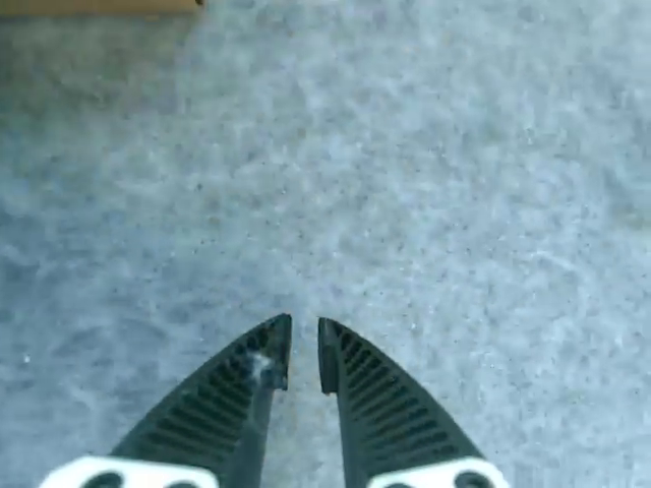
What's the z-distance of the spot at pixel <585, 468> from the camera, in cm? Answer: I'd say 14.5 centimeters.
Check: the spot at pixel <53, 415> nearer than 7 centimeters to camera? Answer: no
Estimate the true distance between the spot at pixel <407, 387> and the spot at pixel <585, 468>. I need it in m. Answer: About 0.088 meters.
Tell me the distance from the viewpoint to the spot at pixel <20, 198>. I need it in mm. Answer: It's about 118 millimeters away.
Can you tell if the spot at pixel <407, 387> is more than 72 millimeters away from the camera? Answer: yes
